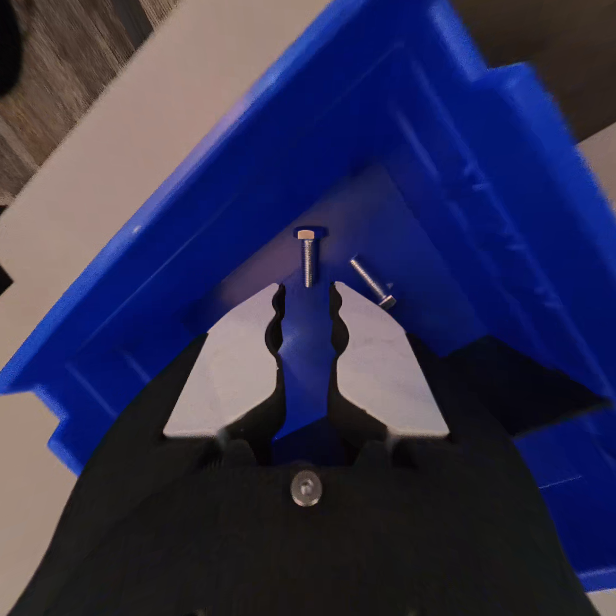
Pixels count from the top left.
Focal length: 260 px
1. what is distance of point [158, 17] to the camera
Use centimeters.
Looks like 78.3 centimeters.
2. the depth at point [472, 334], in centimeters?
The depth is 16.5 centimeters.
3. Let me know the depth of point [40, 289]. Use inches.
Depth: 8.9 inches.
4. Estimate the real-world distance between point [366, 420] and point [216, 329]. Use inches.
About 2.4 inches apart.
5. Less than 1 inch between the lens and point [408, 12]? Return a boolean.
False
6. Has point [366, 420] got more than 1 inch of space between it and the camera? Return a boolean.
True
